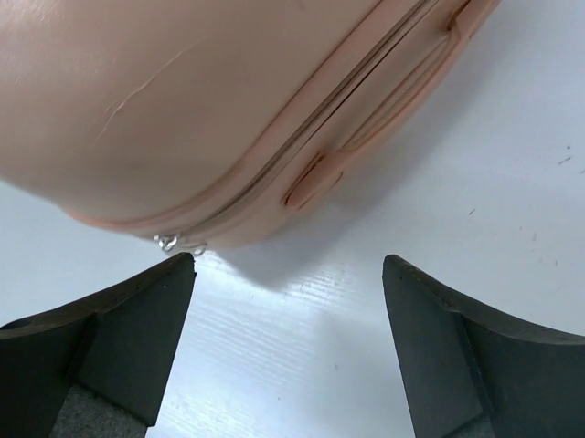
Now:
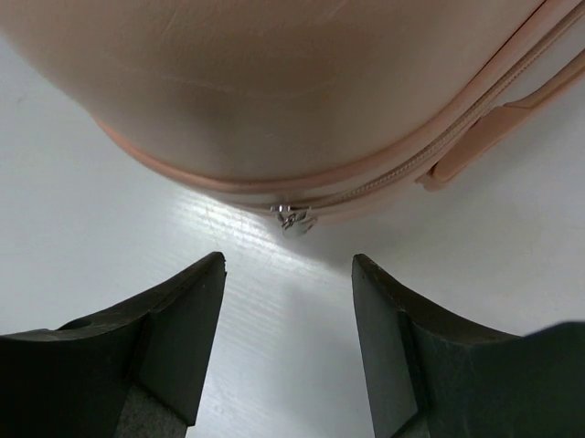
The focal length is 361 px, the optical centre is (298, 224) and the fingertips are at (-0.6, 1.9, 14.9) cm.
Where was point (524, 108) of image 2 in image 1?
[348, 151]
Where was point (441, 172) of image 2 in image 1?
[292, 201]
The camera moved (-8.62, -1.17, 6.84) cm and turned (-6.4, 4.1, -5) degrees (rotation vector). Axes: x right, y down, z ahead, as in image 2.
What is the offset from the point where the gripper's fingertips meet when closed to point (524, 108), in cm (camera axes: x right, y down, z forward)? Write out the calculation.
Same point in image 1: (348, 151)
Lens distortion: small
Corrected for the turn = (348, 151) rotated by (6.4, -4.1, 5) degrees = (331, 112)
Parallax in x = 331 - 524 = -193 px
Pixels from centre = 331 - 298 = 33 px
Depth = (focal length * move right - pixels from centre * move ahead) / parallax = (361 * (-8.62) - 33 * 6.84) / (-193) = (-3111.82 - 225.72) / (-193) = -3337.54 / (-193) = 17.3 cm
Right of the camera ~ 11.0 cm
Down from the camera ~ -5.8 cm
From the fingertips = (right, down, depth) - fingertips = (11.0, -5.8, 17.3) - (-0.6, 1.9, 14.9) = (11.6, -7.7, 2.4) cm
If I closed now, would that point be between the fingertips? no
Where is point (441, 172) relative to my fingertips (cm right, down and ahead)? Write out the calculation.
Same point in image 1: (292, 201)
Lens distortion: small
Corrected for the turn = (292, 201) rotated by (6.4, -4.1, 5) degrees = (270, 158)
Parallax in x = 270 - 441 = -171 px
Pixels from centre = 270 - 298 = -28 px
Depth = (focal length * move right - pixels from centre * move ahead) / parallax = (361 * (-8.62) - (-28) * 6.84) / (-171) = (-3111.82 - (-191.52)) / (-171) = -2920.3 / (-171) = 17.1 cm
Right of the camera = (x - centre x) * depth / focal length = (441 - 298) * 17.1 / 361 = 6.8 cm
Down from the camera = (y - centre y) * depth / focal length = (172 - 224) * 17.1 / 361 = -2.5 cm
From the fingertips = (right, down, depth) - fingertips = (6.8, -2.5, 17.1) - (-0.6, 1.9, 14.9) = (7.4, -4.4, 2.2) cm
If I closed now, would that point be between the fingertips? no
